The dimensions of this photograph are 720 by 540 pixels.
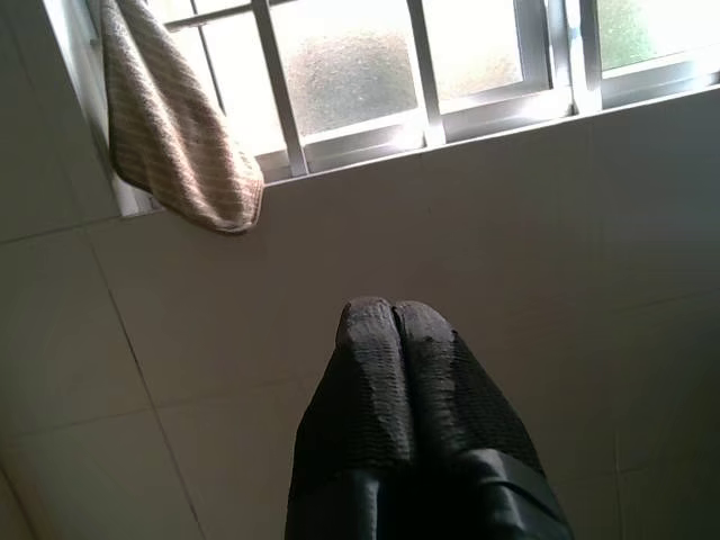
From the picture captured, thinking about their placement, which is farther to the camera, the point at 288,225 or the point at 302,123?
the point at 302,123

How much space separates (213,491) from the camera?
1.915 feet

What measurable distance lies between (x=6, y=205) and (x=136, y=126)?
0.531 feet

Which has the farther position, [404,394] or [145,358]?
[145,358]

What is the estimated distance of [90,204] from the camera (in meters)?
0.476

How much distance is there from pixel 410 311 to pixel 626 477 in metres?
0.701

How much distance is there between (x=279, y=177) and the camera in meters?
0.550

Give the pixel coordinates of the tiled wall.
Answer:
[563,249]

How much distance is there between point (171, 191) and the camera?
0.460m

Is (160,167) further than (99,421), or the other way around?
(99,421)

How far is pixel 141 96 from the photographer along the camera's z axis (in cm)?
45.7

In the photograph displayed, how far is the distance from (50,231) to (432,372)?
21.33 inches

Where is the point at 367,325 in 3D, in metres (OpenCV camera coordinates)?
(0.001, 0.009, 0.076)

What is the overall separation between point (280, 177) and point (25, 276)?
0.300m

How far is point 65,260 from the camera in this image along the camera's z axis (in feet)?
1.612

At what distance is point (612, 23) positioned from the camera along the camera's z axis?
563 millimetres

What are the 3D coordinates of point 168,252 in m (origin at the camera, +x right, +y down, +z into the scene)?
(-0.211, -0.020, 0.493)

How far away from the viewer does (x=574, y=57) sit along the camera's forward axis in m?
0.540
